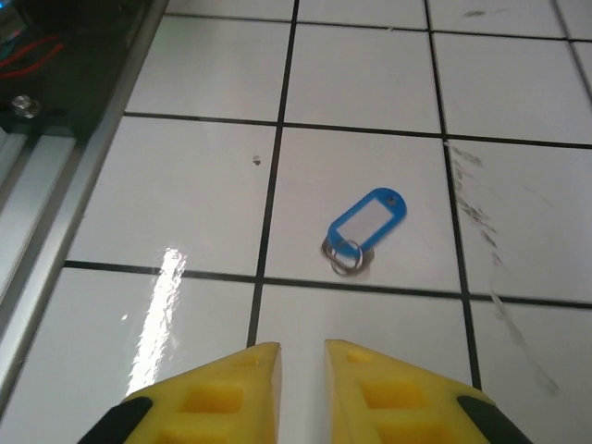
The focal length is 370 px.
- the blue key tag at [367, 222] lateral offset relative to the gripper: Right by 35 millimetres.
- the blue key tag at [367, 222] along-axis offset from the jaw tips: 105 millimetres.
